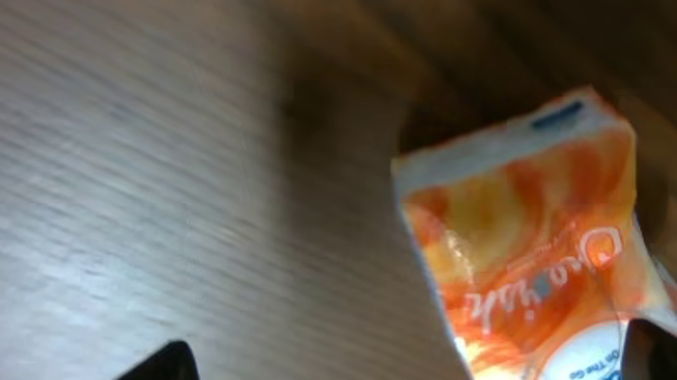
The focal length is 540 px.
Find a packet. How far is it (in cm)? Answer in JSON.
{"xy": [517, 194], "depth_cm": 11.8}
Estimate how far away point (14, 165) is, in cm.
12.5
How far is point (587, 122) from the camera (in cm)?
11.8
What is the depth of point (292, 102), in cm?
13.4
